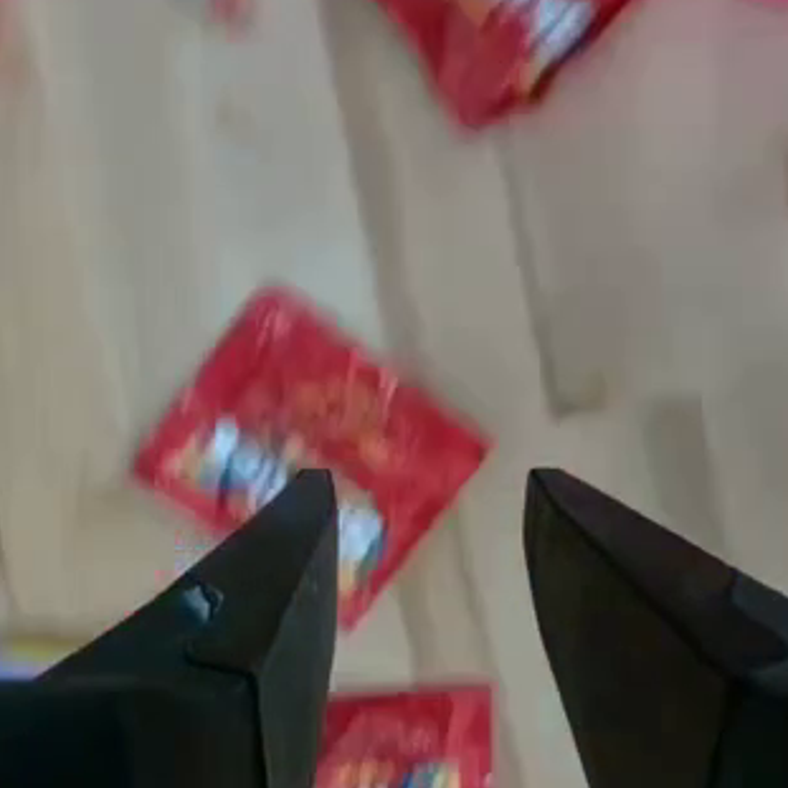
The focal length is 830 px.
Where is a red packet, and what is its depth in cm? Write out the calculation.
Location: (295, 404)
Endpoints: (201, 373), (418, 536)
Span in pixels = √((418 − 201)² + (536 − 373)²) = 271 px
Actual span ≈ 8.1 cm
Depth = focal length × actual span / span in pixels = 830 × 8.1 / 271 = 24.8 cm
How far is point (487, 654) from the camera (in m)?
0.250
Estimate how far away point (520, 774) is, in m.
0.252
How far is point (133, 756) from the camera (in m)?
0.035
